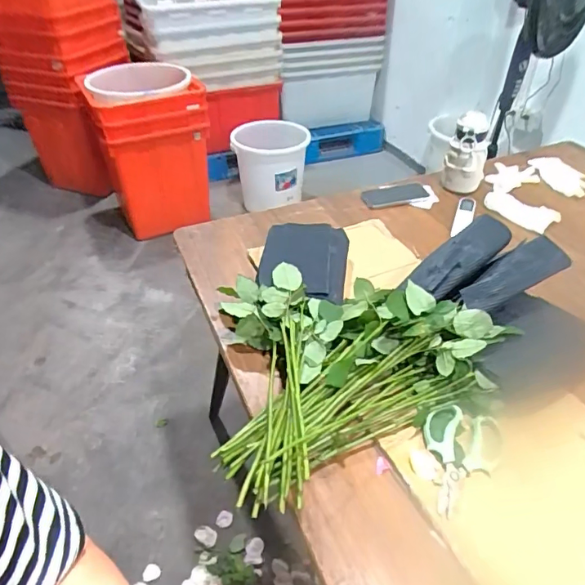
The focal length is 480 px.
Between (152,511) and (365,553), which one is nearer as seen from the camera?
(365,553)

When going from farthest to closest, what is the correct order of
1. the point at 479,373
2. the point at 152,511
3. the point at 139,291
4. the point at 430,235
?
the point at 139,291 → the point at 152,511 → the point at 430,235 → the point at 479,373

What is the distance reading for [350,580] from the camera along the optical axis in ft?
1.704

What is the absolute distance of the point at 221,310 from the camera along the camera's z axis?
83.0 centimetres

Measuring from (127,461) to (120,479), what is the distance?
0.056 meters

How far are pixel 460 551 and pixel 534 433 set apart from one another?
0.207 metres

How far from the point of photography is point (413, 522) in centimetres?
56.4

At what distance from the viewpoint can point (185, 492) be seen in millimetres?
1371

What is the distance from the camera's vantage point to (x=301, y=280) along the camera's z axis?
80.1 centimetres

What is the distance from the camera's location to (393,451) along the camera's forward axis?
24.81 inches

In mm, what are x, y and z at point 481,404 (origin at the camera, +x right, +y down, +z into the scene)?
(269, 159, 684)

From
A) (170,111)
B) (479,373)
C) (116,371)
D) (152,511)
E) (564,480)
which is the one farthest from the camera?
(170,111)

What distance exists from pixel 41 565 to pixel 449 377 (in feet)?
1.818

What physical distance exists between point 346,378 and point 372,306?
0.124m

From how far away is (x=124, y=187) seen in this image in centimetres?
257.2

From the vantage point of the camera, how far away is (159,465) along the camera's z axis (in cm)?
143.6

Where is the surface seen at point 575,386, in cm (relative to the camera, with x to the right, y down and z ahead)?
(42.2, 14.1, 71.5)

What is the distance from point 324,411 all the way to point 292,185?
2229 millimetres

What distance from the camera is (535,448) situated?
63.1 centimetres

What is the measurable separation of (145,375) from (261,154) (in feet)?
4.884

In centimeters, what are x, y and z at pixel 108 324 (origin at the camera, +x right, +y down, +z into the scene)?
(-77.1, 13.5, 200.8)

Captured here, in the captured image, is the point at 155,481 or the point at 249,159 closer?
the point at 155,481

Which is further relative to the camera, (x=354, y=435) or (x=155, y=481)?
(x=155, y=481)
